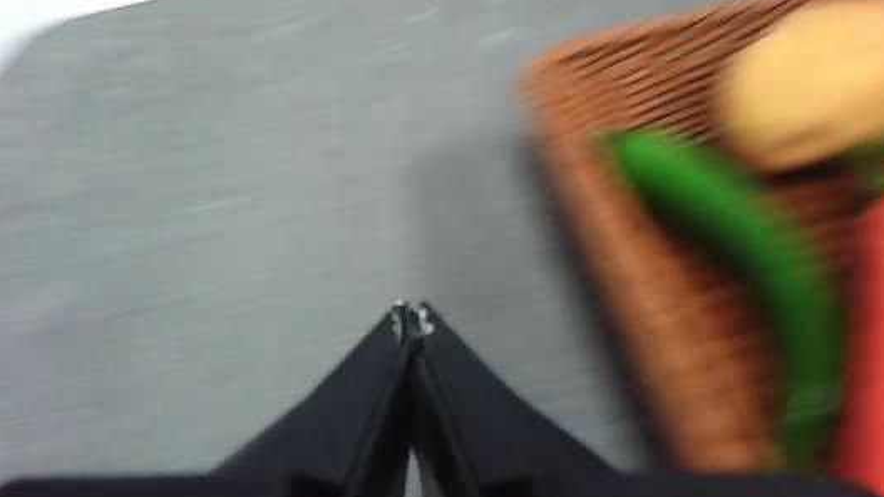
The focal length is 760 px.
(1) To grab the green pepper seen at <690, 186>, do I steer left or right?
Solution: right
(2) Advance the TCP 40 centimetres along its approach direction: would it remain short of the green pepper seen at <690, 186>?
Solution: no
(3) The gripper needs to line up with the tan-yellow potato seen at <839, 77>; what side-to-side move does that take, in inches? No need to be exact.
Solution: 6 inches right
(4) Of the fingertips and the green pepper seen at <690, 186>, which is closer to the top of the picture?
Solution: the green pepper seen at <690, 186>
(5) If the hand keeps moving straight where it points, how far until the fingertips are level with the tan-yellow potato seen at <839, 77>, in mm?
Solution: ~169 millimetres
